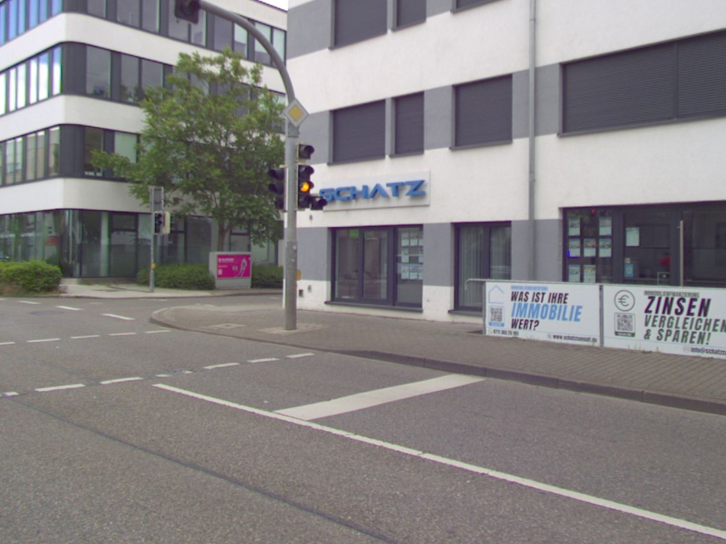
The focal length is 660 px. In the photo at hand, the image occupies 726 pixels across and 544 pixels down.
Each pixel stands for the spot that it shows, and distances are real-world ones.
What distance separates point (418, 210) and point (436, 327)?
7.76ft

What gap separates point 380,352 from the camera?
10626 mm

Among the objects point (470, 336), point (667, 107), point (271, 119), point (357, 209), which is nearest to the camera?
point (667, 107)

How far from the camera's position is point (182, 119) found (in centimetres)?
2646

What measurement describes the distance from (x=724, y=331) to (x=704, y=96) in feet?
12.1

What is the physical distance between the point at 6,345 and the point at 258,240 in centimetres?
1915

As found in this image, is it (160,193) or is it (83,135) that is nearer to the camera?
(83,135)

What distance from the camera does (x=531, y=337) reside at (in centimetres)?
1038

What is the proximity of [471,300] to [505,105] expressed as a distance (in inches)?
149

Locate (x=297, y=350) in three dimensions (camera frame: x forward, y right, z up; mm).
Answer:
(11377, -1113, -1301)

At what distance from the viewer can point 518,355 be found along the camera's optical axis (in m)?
9.92

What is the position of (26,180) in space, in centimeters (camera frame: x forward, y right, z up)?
(3295, -1665, 442)

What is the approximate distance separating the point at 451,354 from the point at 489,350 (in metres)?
0.72

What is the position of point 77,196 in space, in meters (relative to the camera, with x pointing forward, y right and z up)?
(30.03, -12.88, 3.35)

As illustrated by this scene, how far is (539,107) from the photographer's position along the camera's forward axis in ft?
38.3

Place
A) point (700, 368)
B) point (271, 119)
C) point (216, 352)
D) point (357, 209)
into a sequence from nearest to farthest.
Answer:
point (700, 368) < point (216, 352) < point (357, 209) < point (271, 119)

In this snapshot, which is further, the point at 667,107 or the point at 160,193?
the point at 160,193

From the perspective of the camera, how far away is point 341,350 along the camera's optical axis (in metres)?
11.1

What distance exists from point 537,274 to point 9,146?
104 ft

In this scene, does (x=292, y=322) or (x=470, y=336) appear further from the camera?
(x=292, y=322)

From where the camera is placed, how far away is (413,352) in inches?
410

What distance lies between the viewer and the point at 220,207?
28553 millimetres

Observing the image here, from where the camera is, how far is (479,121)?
12772 millimetres
